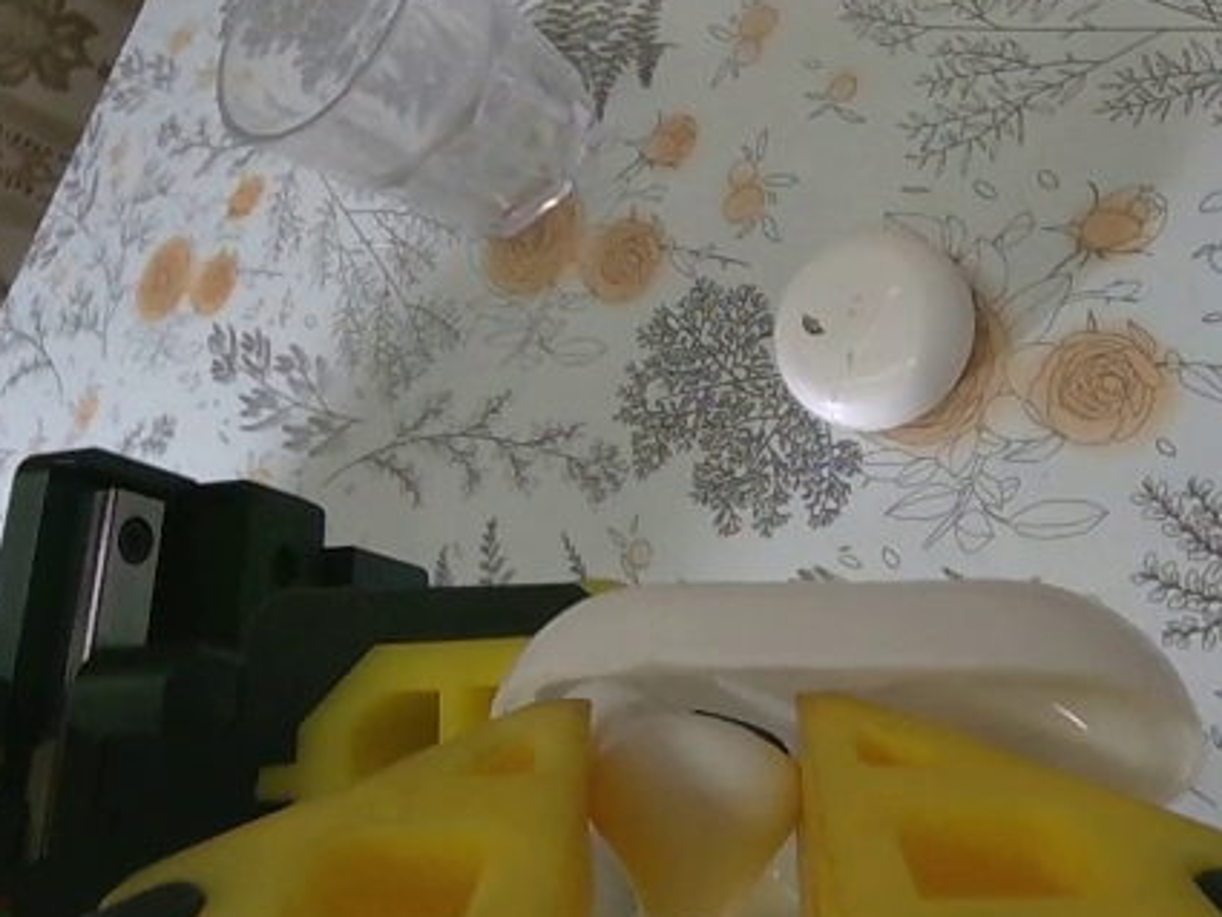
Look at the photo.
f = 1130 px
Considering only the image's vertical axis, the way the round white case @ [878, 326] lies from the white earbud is up.
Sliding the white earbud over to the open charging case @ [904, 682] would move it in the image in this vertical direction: up.
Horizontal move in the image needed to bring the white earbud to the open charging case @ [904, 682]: right.
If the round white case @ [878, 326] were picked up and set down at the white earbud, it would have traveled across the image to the left.
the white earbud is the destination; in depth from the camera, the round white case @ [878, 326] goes closer
